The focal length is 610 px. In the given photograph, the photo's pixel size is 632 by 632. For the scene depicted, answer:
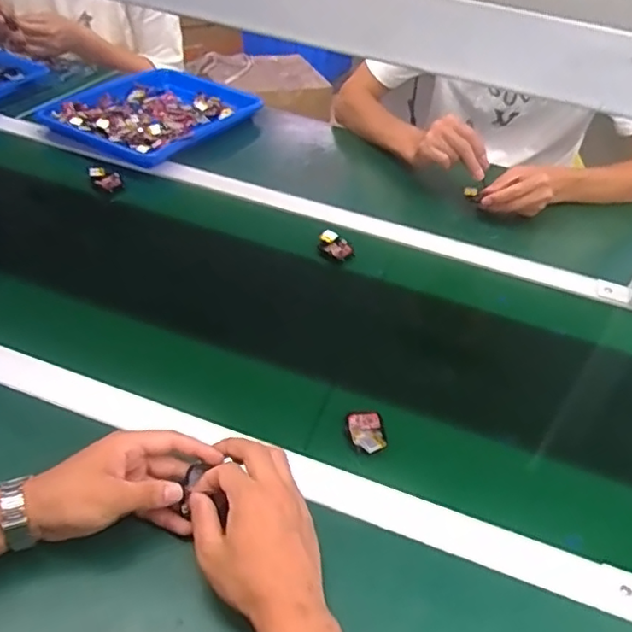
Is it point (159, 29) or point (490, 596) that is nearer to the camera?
point (490, 596)

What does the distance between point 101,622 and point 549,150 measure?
3.385ft

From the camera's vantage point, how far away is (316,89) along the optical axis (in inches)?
97.90

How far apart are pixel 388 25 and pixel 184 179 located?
0.657 m

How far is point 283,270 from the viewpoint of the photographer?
0.867m

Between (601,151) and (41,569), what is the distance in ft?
3.885

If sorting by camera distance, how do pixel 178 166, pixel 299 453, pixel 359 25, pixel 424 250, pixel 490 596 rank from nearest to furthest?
1. pixel 359 25
2. pixel 490 596
3. pixel 299 453
4. pixel 424 250
5. pixel 178 166

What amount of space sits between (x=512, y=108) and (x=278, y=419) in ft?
2.499

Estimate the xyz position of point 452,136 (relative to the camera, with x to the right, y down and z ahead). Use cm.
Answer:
(19.8, -26.2, 88.9)

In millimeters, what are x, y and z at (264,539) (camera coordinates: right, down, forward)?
(-35, 153, 418)

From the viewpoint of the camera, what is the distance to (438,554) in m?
0.503

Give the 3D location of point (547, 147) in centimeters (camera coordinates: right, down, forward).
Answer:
(41.8, -30.4, 109.9)

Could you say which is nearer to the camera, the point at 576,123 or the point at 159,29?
the point at 576,123

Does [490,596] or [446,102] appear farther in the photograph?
[446,102]

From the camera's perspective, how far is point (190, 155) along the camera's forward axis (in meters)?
0.982

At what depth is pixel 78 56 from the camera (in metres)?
1.207

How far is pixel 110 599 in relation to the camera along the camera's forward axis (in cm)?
45.1

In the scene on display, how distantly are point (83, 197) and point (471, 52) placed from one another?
74.4cm

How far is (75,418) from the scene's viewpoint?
57.0 centimetres

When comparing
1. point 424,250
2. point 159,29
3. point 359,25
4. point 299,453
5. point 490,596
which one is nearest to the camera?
point 359,25

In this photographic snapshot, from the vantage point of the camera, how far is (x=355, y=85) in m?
1.114

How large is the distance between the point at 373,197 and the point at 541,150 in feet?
1.098

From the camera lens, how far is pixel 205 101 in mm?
1094
